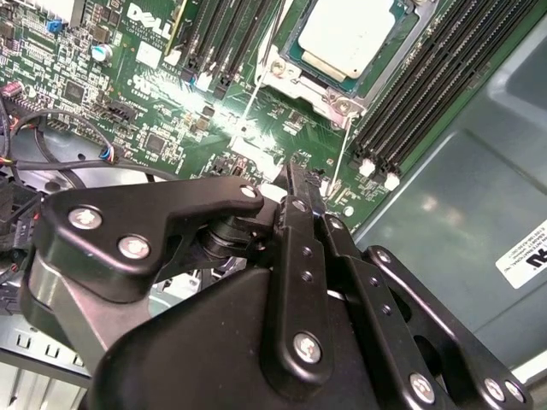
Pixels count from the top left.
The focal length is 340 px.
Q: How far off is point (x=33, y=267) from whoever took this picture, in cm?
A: About 7.0 centimeters.
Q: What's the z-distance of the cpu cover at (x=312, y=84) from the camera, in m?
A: About 0.204 meters.
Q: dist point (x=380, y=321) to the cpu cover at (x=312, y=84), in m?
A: About 0.159 meters.
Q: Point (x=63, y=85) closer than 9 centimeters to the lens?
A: No.
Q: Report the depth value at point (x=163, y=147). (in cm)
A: About 23.6 centimeters.
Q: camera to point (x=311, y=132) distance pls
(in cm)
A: About 22.5 centimeters.
